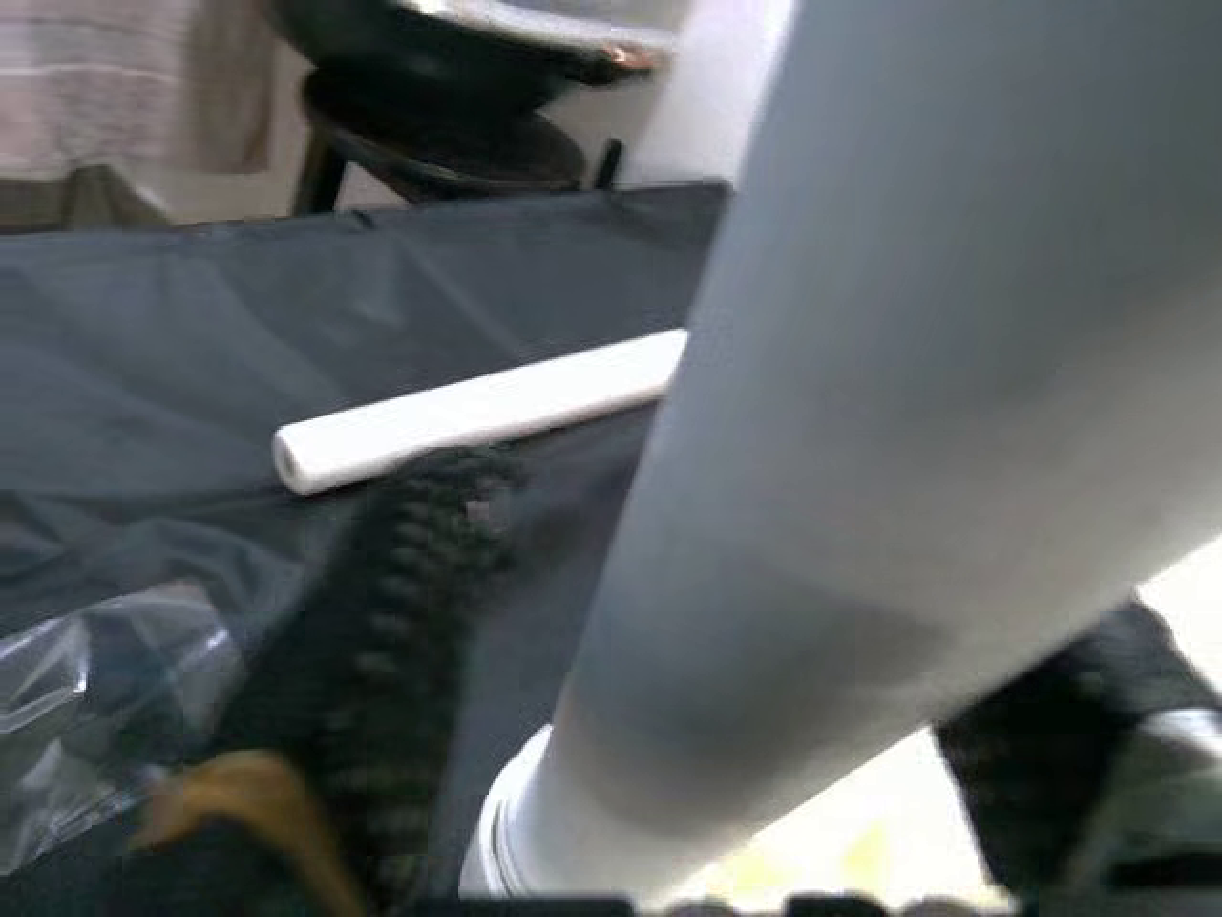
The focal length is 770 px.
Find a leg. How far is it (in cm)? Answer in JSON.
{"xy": [858, 423], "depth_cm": 5.7}
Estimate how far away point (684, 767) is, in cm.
8.3
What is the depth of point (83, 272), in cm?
34.6
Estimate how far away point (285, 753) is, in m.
0.06
